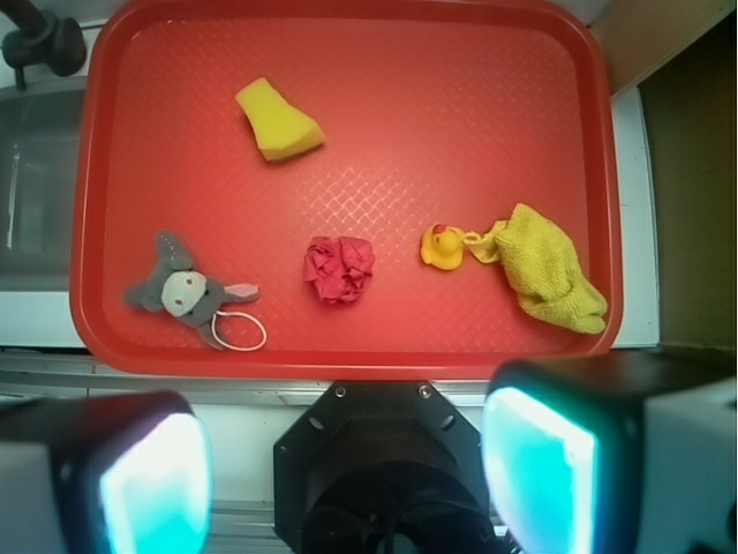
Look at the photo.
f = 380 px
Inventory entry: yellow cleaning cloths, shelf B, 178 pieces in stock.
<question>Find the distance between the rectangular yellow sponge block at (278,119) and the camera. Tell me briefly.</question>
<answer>286 millimeters, roughly.</answer>
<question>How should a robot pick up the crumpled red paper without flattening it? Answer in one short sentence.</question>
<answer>Close the gripper gently around its sides and stop as soon as it holds.</answer>
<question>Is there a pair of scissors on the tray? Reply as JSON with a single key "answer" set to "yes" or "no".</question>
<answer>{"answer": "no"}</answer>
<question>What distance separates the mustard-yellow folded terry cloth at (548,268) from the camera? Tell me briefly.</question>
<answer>Roughly 277 millimeters from the viewpoint.</answer>
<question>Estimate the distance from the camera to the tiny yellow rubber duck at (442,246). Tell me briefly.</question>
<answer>Estimated at 285 millimeters.</answer>
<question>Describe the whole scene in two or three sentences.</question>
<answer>A red tray holds a yellow sponge, a grey plush toy, a crumpled red ball, a small rubber duck and a yellow cloth. The camera looks down on the tray, with dark gripper parts and two bright bluish glows in the lower part of the view. Part of a grey basin and a dark fitting can be seen at the left.</answer>
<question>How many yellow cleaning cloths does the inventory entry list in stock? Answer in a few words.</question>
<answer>178 pieces</answer>
